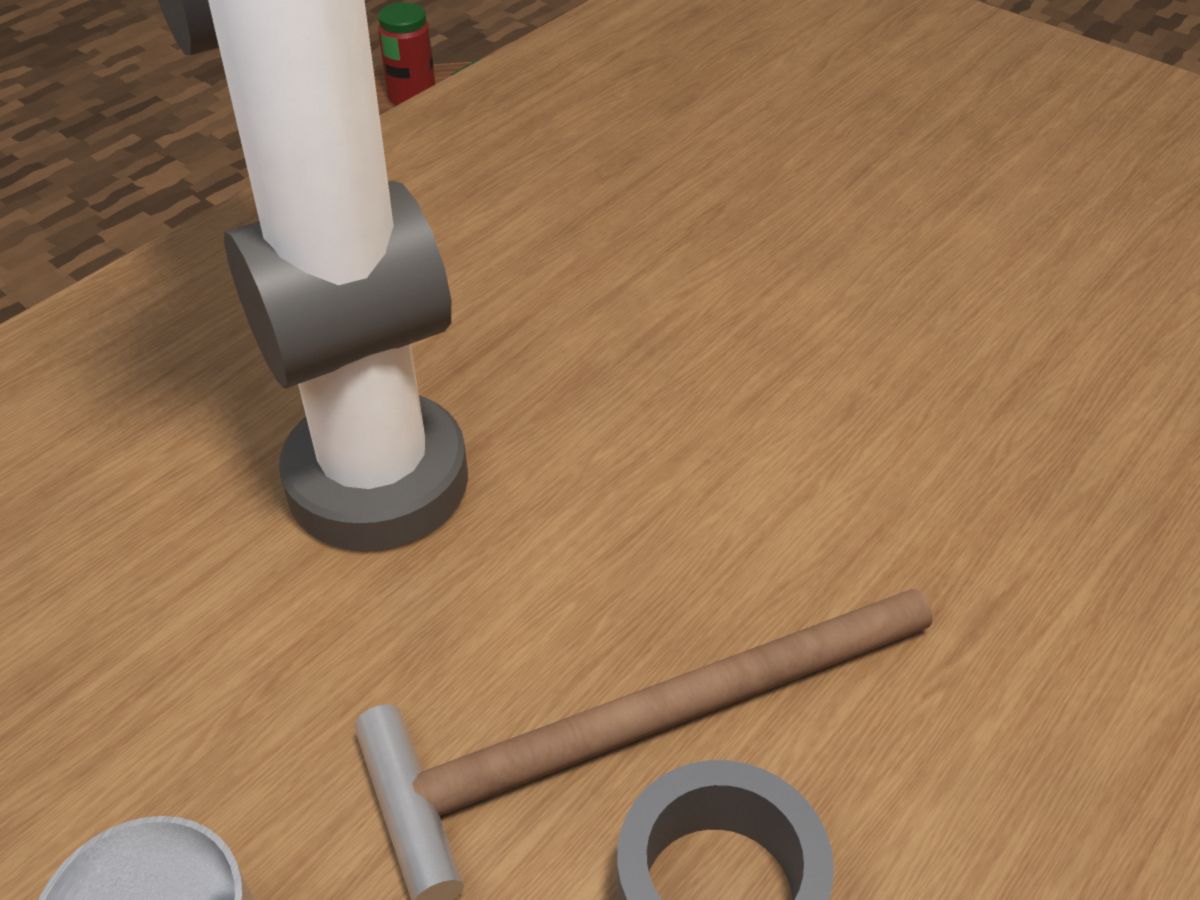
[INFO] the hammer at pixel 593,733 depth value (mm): 668
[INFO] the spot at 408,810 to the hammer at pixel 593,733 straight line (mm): 106
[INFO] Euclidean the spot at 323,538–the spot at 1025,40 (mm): 898
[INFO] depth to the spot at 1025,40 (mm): 1245
